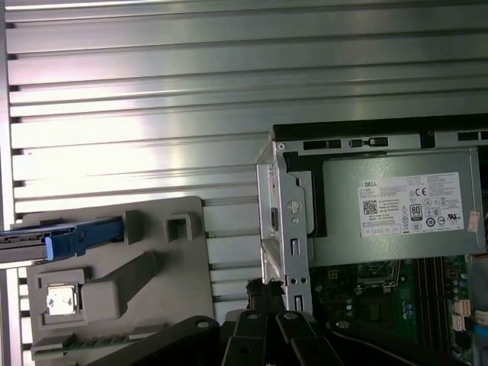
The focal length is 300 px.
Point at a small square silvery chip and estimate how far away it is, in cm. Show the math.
Pixel: (60, 300)
Edges: (62, 284), (62, 315)
Span in pixels = 315 − 284 = 31 px
True span ≈ 3.5 cm
Depth = focal length × true span ÷ span in pixels = 300 × 3.5 ÷ 31 = 33.9 cm
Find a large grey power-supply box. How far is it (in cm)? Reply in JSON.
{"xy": [343, 244], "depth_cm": 21.8}
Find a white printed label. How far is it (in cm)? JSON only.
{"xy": [412, 207], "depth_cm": 22.0}
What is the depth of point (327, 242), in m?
0.22
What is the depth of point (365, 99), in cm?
38.1
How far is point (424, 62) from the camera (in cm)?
38.3
